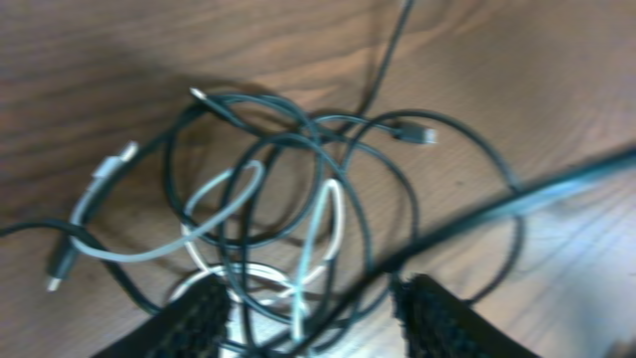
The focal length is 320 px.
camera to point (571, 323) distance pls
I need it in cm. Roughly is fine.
30 cm
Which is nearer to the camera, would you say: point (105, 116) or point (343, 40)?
point (105, 116)
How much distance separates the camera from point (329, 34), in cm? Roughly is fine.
25 cm
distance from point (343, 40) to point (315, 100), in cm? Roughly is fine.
6 cm
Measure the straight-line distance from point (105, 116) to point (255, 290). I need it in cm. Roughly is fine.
14 cm
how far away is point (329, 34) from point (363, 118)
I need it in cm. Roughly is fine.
7 cm
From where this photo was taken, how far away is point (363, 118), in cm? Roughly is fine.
25 cm
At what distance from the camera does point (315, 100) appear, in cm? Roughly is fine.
24 cm
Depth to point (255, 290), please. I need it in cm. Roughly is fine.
20 cm
